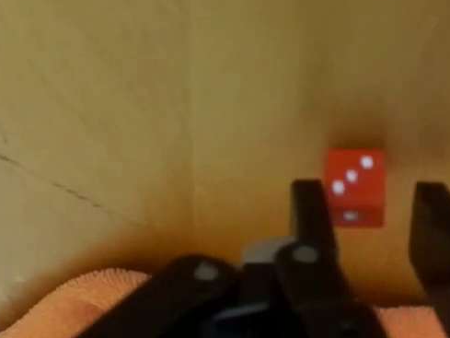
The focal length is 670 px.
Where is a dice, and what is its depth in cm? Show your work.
Position in the image: (355, 178)
Edges: (354, 148), (354, 227)
Apparent span = 227 - 148 = 79 px
Real span ≈ 2.0 cm
Distance = focal length × real span / apparent span = 670 × 2.0 / 79 = 17.0 cm
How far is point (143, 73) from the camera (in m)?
0.163
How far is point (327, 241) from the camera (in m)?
0.135
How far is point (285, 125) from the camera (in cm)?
17.5
